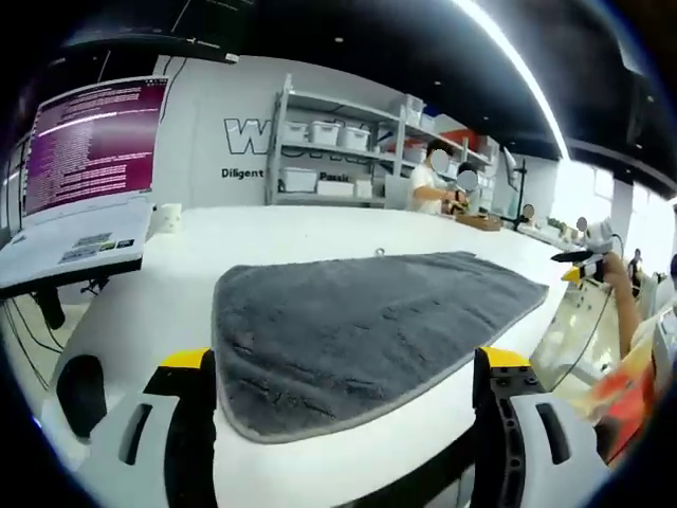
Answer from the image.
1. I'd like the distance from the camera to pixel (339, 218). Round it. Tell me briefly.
I'd say 97 centimeters.
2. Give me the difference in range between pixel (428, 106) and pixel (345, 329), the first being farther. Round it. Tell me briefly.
Roughly 311 centimeters.
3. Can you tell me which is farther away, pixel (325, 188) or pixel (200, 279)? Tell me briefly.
It's pixel (325, 188).
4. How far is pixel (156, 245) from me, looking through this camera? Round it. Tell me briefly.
That's 45 centimeters.
